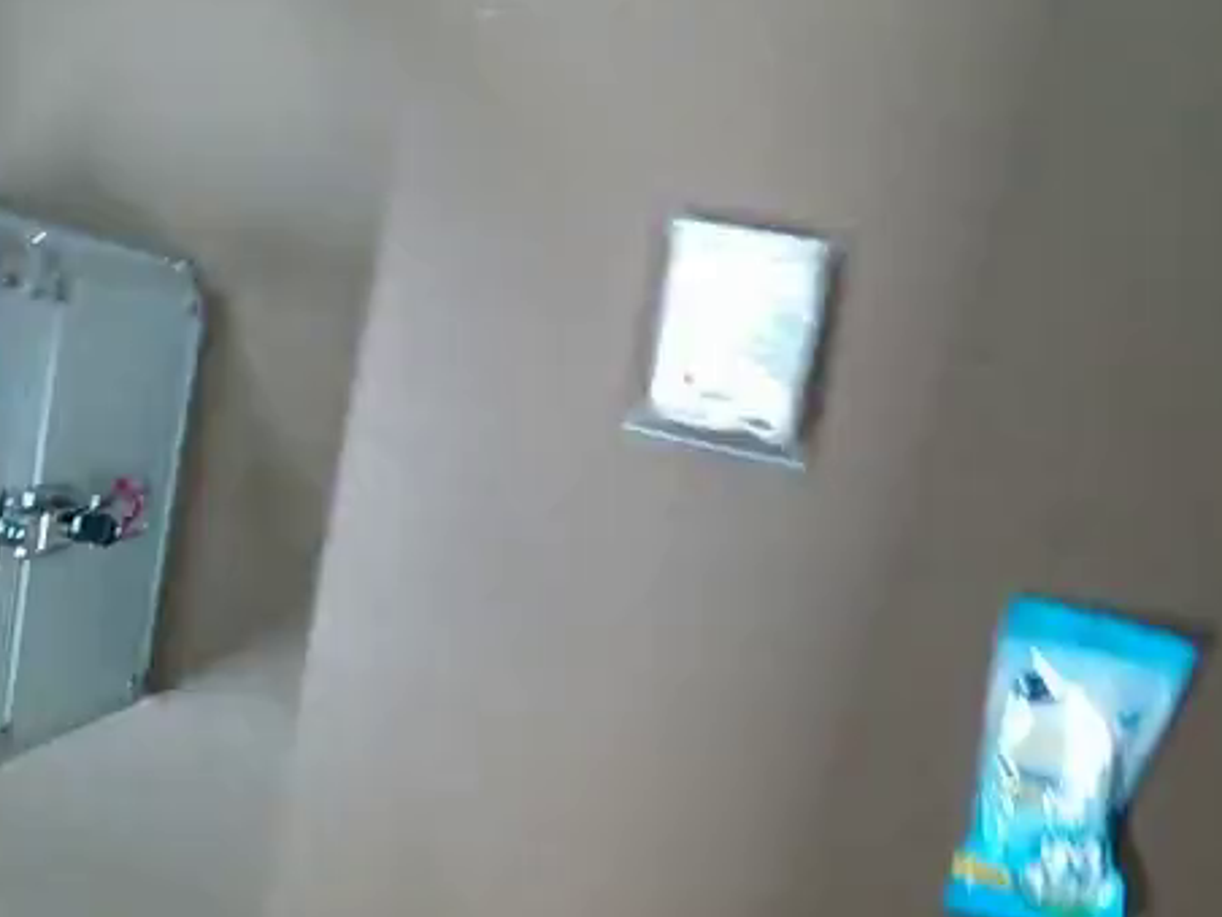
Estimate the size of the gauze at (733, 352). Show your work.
Real size: about 11.3 cm
Edges: (714, 450), (760, 225)
Size in the image = sqrt((760 - 714)^2 + (450 - 225)^2) = 230 px
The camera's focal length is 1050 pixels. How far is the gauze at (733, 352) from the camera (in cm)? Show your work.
Distance from the camera = focal length * real size / size in the image = 1050 * 11.3 / 230 = 51.6 cm
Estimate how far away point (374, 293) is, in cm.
54.6
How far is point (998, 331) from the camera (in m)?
0.517
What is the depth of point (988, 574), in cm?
54.1
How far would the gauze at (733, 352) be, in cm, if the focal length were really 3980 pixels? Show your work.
Distance from the camera = focal length * real size / size in the image = 3980 * 11.3 / 230 = 195.5 cm
